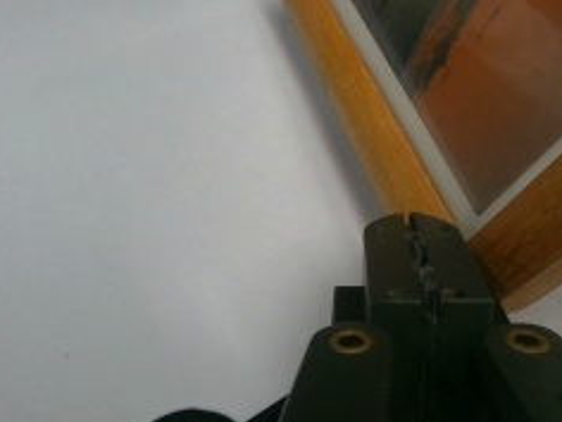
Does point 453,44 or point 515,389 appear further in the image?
point 453,44

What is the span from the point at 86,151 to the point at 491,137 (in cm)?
10.8

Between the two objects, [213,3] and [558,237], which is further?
[213,3]

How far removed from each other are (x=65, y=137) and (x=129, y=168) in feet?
0.07

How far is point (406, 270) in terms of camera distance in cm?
8.0

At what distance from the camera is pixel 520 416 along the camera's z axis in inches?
2.16

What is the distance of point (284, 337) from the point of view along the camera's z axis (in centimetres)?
11.7

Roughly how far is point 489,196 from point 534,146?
0.01 meters

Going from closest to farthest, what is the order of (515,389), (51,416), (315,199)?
(515,389), (51,416), (315,199)

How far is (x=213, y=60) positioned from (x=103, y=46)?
3.4cm

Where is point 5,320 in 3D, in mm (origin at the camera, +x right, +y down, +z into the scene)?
(-61, 25, 126)

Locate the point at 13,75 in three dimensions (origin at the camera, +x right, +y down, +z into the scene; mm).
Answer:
(-76, -39, 164)

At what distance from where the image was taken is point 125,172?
14.4 cm

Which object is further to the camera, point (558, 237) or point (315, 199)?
point (315, 199)

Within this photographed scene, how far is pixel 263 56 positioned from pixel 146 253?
2.79 inches

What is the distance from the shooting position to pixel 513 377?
0.06 m

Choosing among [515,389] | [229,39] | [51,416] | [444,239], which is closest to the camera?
[515,389]

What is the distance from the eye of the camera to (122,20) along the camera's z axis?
173 millimetres

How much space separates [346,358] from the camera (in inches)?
2.62

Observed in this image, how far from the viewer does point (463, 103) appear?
98 millimetres

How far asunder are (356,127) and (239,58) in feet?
0.22

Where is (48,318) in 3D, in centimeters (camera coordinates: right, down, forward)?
(-5.2, 2.4, 12.5)

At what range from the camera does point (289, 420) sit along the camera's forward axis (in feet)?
0.19
